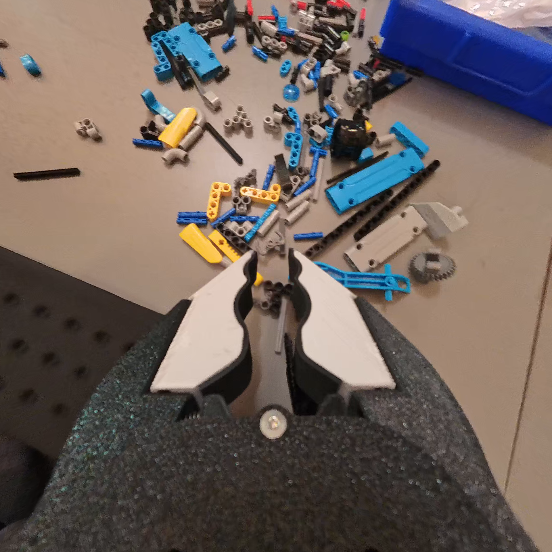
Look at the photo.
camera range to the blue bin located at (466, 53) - 18.9 cm
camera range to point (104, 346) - 15.2 cm
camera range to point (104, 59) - 21.1 cm
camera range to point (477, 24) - 17.5 cm
